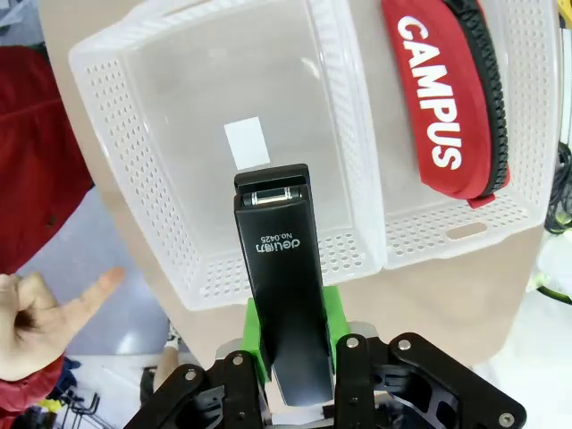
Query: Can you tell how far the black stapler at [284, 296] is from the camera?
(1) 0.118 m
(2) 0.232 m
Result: (1) 0.118 m
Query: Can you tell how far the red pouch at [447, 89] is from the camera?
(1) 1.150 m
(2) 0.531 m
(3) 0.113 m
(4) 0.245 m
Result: (4) 0.245 m
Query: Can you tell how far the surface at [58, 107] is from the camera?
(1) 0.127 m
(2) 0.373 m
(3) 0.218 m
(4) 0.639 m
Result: (2) 0.373 m
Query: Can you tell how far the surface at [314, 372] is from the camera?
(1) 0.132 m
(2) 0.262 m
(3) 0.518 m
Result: (1) 0.132 m
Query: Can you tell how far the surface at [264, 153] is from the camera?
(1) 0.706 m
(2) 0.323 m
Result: (2) 0.323 m
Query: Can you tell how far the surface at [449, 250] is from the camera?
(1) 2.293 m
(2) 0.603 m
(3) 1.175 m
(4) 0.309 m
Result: (4) 0.309 m
